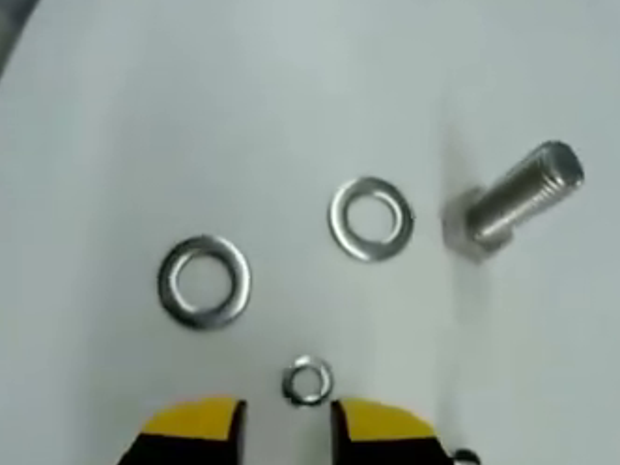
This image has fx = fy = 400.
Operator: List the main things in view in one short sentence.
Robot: There are two larger metal washers, a small metal ring, a bolt standing on its head and the gripper's jaws.
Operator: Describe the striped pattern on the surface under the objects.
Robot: The surface is plain, not striped.
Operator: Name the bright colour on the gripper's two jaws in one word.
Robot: Yellow
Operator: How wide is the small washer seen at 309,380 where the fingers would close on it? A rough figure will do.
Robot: 19 mm
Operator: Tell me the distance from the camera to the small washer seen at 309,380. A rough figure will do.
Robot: 138 mm
